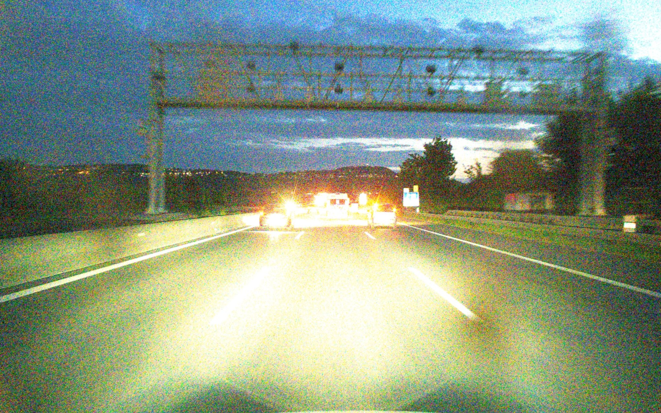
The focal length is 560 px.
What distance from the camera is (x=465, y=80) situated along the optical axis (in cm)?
2297

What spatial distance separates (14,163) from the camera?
5396 centimetres

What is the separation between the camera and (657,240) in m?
16.7

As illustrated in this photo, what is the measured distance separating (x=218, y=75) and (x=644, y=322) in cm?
1836

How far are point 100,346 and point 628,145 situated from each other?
29.3 meters

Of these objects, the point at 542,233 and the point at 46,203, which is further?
the point at 46,203

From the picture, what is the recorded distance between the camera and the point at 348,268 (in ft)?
44.7

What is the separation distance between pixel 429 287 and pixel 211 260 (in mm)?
6746

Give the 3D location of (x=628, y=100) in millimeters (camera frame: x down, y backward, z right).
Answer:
(-5095, -28184, 15080)

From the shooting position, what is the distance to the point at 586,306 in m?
8.83

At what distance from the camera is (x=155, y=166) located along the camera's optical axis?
2251 centimetres

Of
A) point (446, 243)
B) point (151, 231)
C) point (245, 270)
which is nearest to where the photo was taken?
point (245, 270)

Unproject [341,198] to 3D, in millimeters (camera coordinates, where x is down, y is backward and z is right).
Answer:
(-700, -50743, 1008)

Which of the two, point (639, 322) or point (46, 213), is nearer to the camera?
point (639, 322)

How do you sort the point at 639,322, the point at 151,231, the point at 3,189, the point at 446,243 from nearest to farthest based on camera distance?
the point at 639,322, the point at 151,231, the point at 446,243, the point at 3,189

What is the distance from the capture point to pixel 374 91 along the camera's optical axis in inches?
881

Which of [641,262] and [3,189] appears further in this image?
[3,189]

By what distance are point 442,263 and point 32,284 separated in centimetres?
979

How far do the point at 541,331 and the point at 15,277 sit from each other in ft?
28.7

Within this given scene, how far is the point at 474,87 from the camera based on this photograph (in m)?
23.9

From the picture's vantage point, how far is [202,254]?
1674cm

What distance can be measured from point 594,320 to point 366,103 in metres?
15.9

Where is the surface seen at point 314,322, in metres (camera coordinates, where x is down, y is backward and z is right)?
(1.44, -7.28, -0.21)
